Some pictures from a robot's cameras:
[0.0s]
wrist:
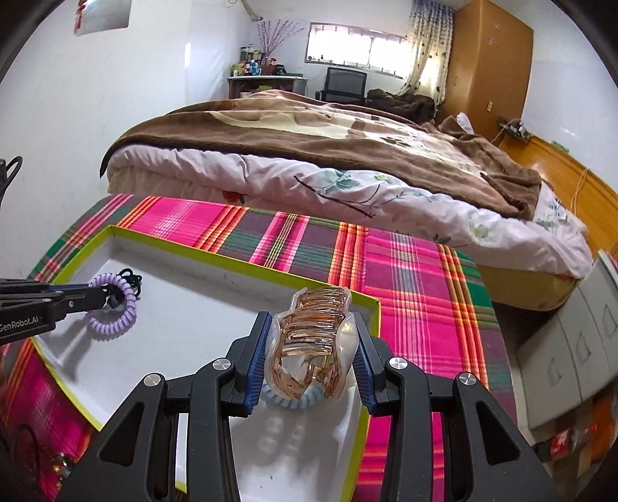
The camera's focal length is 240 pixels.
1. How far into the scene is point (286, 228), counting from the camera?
Roughly 265 mm from the viewpoint.
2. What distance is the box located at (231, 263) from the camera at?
Somewhere near 175 mm.
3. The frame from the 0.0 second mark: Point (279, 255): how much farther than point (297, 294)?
99 mm.
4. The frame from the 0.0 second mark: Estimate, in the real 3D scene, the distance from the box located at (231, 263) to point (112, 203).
approx 292 mm
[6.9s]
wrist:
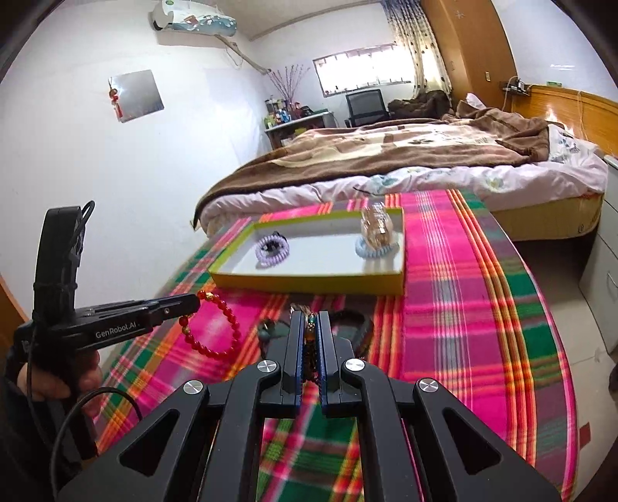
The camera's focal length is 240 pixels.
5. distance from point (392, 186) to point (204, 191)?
About 1553 mm, straight-line.
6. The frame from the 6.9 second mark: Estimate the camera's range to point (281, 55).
Roughly 2196 mm.
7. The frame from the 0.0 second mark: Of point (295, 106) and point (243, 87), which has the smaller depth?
Looks like point (295, 106).
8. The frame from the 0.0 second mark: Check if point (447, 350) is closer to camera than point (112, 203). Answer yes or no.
Yes.
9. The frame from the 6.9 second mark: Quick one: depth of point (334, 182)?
Approximately 765 mm.
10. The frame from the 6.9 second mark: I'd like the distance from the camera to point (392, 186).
Roughly 661 mm.
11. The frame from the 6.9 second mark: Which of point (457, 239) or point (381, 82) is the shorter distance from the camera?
Point (457, 239) is in front.
